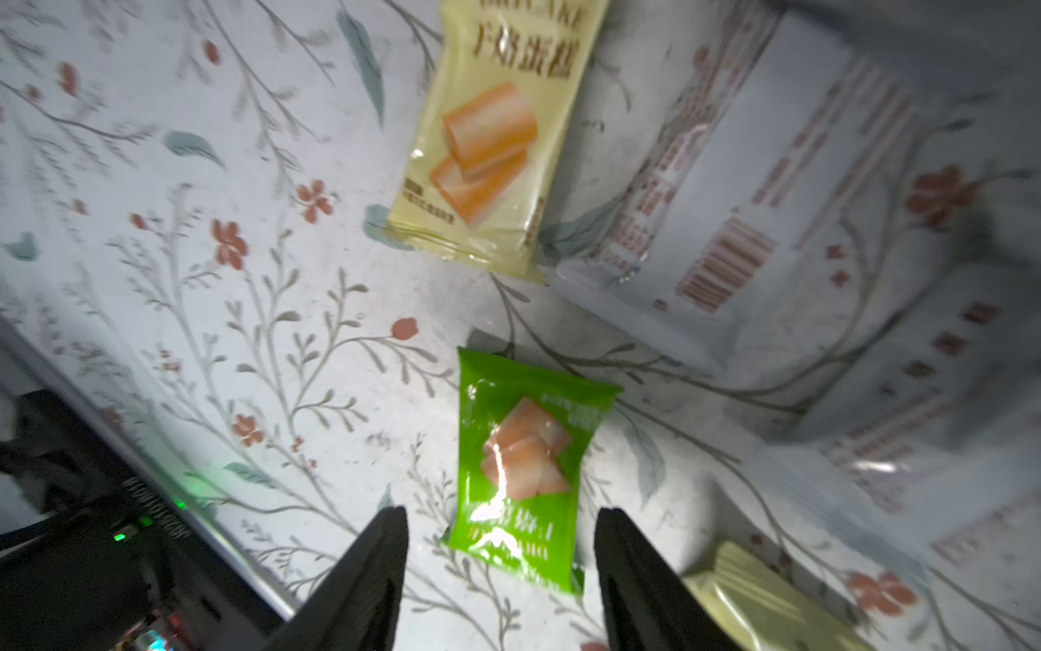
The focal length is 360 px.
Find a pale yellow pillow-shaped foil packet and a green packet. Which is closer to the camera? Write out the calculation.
Pale yellow pillow-shaped foil packet: pixel (518, 46), depth ≈ 8.5 cm
Green packet: pixel (533, 412), depth ≈ 10.8 cm
Compare the depths: 8.5 < 10.8
Closer: pale yellow pillow-shaped foil packet
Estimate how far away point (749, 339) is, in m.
0.103
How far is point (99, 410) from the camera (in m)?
0.195
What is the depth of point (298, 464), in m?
0.161
